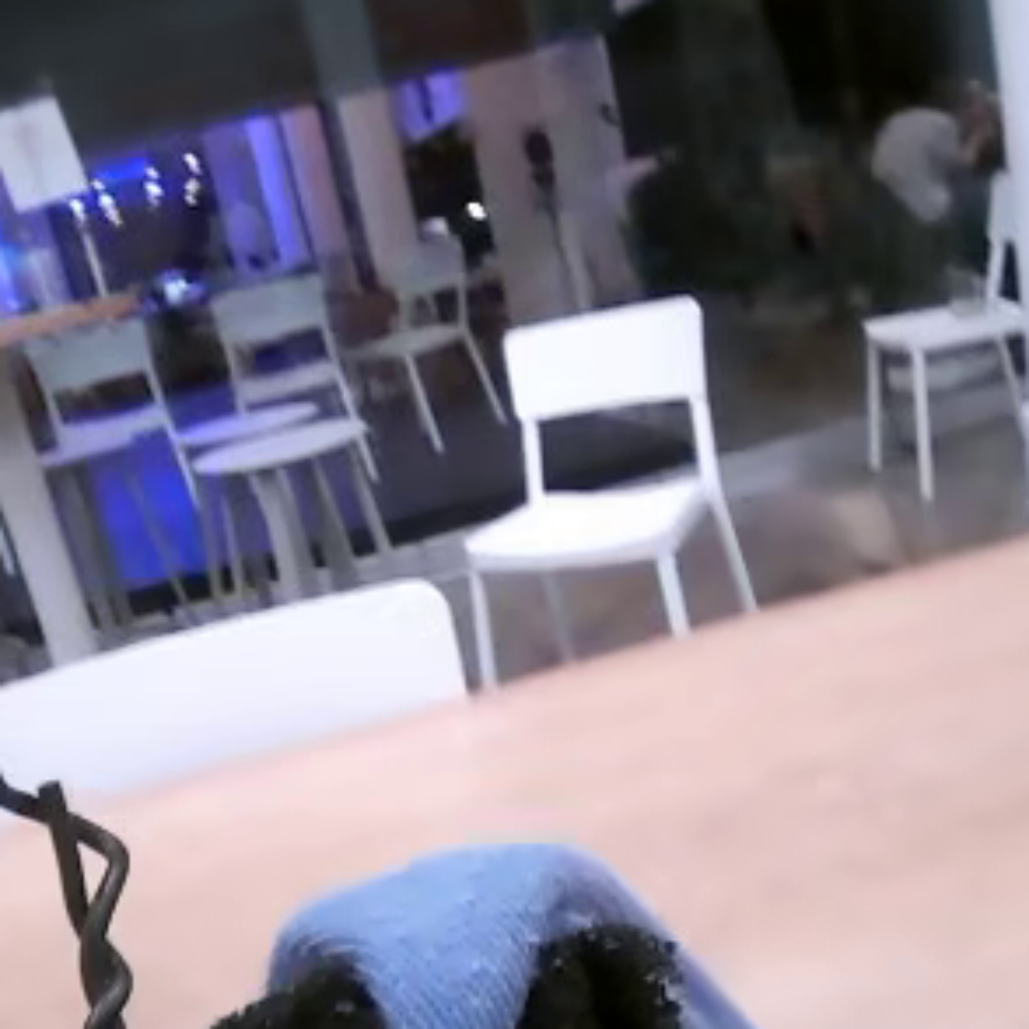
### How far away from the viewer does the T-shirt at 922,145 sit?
Around 371.8 cm.

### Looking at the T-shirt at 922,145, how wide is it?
My estimate is 27.4 cm.

